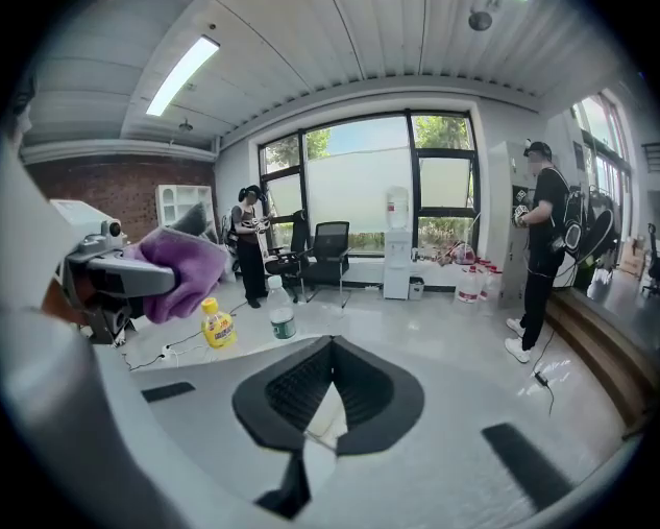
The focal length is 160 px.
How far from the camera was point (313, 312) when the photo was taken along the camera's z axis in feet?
5.897

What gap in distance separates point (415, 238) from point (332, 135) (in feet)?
6.914

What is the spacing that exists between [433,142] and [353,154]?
1.204 meters

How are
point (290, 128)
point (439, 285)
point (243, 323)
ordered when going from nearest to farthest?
point (243, 323), point (439, 285), point (290, 128)

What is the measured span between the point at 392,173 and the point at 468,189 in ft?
3.807

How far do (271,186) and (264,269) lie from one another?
67.14 inches

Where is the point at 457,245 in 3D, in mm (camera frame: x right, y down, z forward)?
(1774, -252, 1835)

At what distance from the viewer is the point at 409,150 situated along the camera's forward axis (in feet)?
5.897

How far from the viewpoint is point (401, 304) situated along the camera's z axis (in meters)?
1.762

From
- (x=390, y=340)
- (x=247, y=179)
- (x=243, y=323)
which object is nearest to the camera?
(x=390, y=340)

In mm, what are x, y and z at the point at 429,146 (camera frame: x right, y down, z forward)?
(1415, -1677, 1696)

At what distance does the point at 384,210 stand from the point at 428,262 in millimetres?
986

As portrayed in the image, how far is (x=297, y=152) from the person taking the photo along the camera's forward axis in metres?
2.364

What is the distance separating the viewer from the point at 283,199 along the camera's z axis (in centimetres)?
275.5

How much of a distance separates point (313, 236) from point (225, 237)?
1.410 m

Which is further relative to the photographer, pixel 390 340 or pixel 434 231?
pixel 434 231

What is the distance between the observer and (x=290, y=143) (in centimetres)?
235.8

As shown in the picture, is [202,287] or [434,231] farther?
[434,231]

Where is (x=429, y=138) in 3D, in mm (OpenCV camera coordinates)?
(1423, -1806, 1654)

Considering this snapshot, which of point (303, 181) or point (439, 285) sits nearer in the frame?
point (439, 285)

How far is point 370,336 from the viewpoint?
1.331 meters

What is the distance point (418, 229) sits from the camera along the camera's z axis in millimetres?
2092

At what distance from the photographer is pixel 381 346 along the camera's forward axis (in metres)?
1.138
